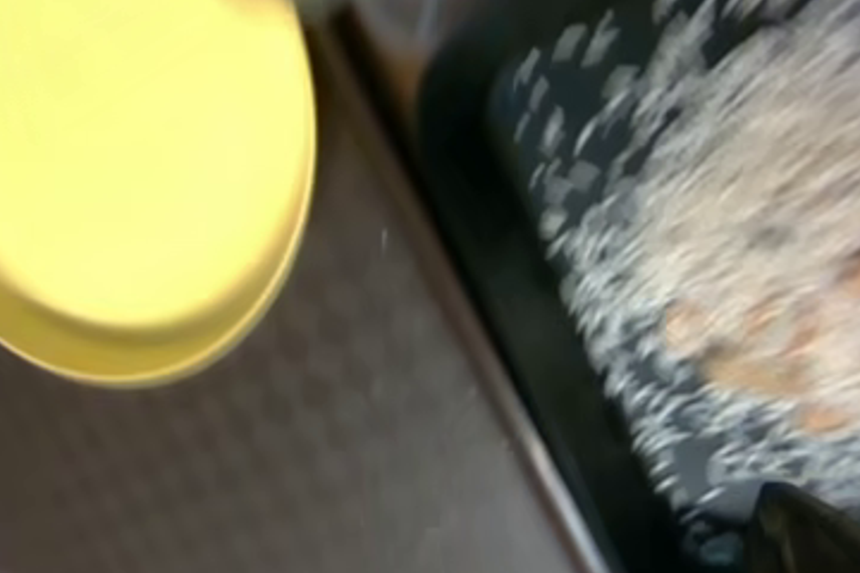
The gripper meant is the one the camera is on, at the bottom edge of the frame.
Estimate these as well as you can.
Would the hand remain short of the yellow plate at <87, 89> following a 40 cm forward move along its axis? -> No
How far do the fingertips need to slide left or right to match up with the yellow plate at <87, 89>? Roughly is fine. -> 10 cm left
